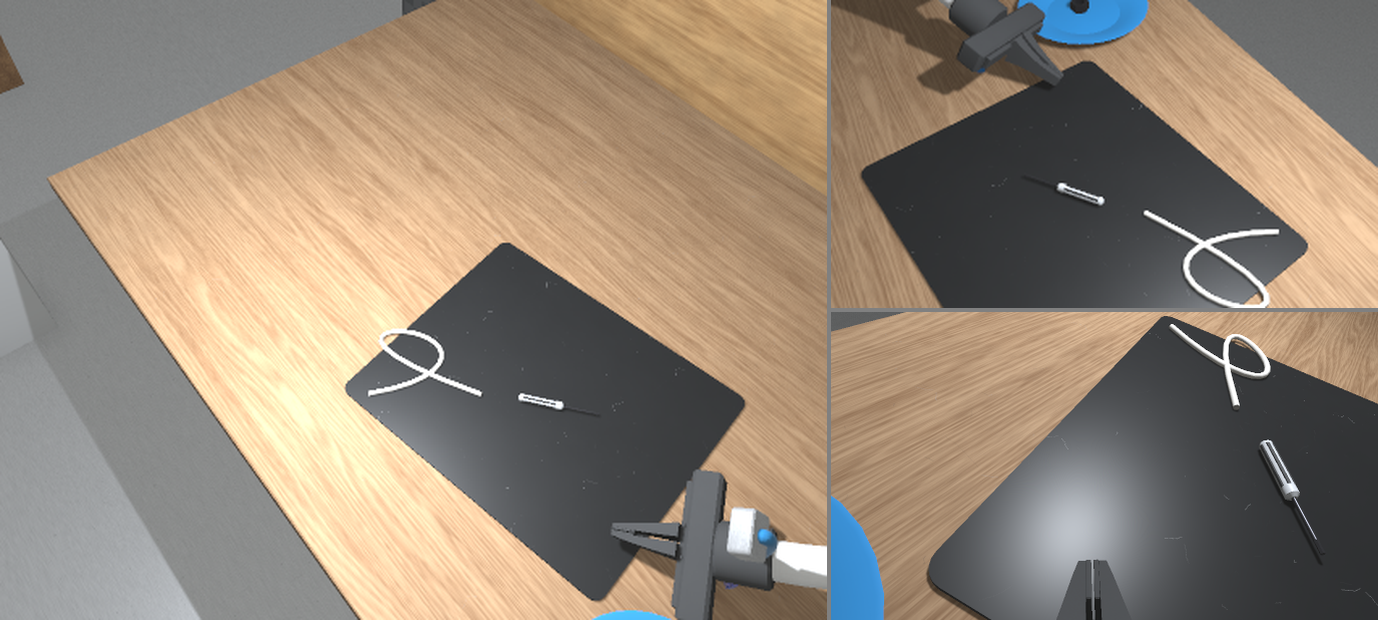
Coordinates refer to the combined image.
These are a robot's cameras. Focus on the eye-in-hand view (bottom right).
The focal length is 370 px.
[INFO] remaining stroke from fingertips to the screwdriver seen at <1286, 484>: 9.7 centimetres
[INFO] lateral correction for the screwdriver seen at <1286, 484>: right
